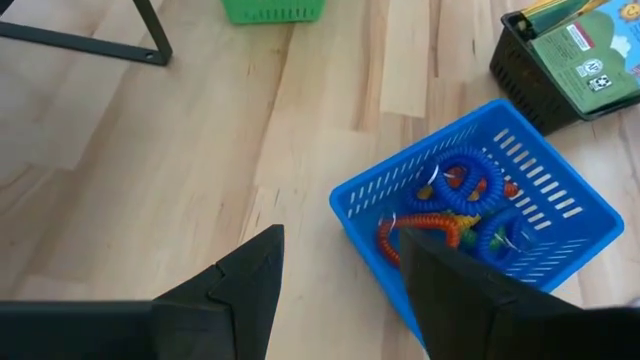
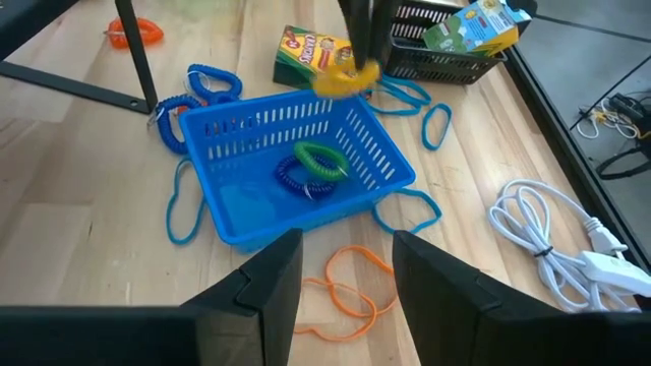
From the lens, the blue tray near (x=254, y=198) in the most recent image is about 278 mm away.
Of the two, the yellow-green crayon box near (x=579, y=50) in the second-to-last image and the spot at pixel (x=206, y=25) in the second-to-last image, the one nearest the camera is the yellow-green crayon box near (x=579, y=50) in the second-to-last image.
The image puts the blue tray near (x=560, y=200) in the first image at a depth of 223 mm.
